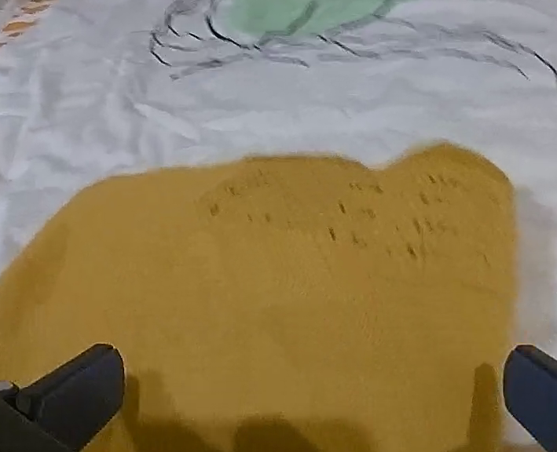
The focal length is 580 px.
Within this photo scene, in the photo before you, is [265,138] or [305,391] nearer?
[305,391]

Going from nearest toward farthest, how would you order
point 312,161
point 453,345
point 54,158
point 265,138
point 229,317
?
point 453,345, point 229,317, point 312,161, point 265,138, point 54,158

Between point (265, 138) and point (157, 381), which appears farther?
point (265, 138)

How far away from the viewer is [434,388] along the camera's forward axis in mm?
156

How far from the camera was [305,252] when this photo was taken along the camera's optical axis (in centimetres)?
20.7

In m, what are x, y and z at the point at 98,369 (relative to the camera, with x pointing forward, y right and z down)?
(0.117, -0.038, 0.030)

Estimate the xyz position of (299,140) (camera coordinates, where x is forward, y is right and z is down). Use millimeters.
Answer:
(324, 12, -47)

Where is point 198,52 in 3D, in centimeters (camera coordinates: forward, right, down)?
(46.6, -6.7, -14.3)

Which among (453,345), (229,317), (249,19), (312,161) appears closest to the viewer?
(453,345)

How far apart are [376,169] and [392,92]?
11.9 centimetres

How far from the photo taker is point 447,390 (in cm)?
15.5

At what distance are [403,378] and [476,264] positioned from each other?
0.050m

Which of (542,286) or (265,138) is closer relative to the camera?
(542,286)

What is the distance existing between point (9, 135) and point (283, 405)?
13.98 inches

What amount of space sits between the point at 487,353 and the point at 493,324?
0.011 metres

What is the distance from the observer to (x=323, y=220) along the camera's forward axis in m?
0.217

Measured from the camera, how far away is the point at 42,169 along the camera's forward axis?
14.55 inches

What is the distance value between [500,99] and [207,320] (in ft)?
0.685

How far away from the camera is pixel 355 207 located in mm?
217

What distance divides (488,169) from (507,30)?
0.626ft

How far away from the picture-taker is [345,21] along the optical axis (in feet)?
1.438

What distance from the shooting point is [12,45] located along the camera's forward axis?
0.602 metres

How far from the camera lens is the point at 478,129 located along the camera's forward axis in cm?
28.6
